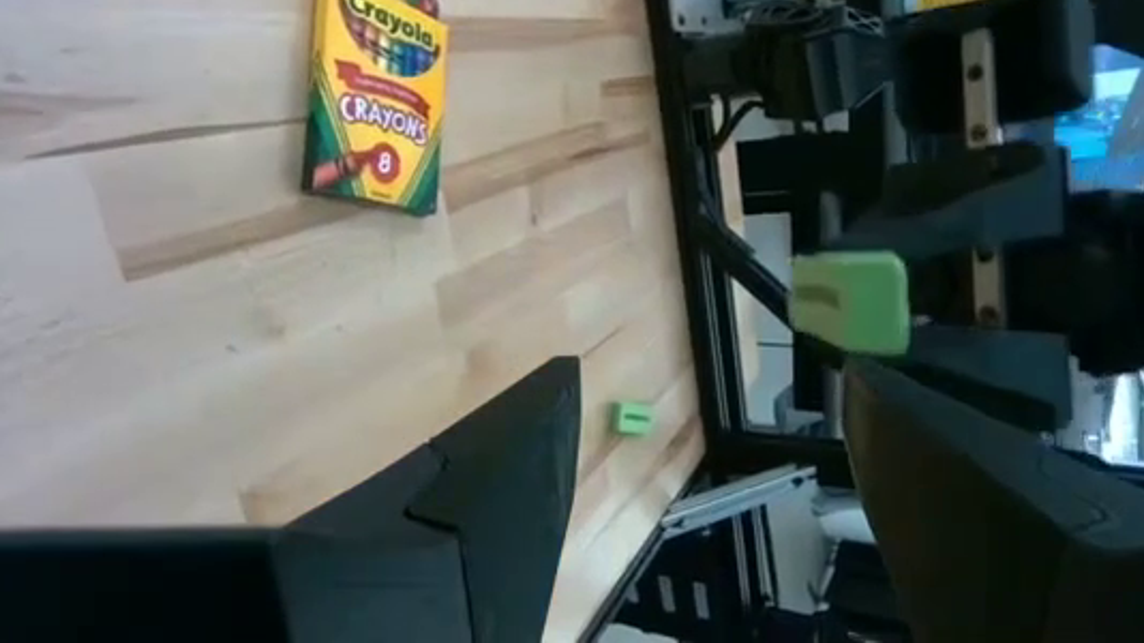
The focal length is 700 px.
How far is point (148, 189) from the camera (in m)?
0.23
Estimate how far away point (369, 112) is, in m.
0.30
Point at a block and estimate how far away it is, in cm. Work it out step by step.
Location: (853, 296)
Opposite edges: (789, 304), (909, 304)
Apparent span = 909 - 789 = 120 px
True span ≈ 2.9 cm
Depth = focal length × true span / apparent span = 700 × 2.9 / 120 = 16.9 cm
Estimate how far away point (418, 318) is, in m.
0.34
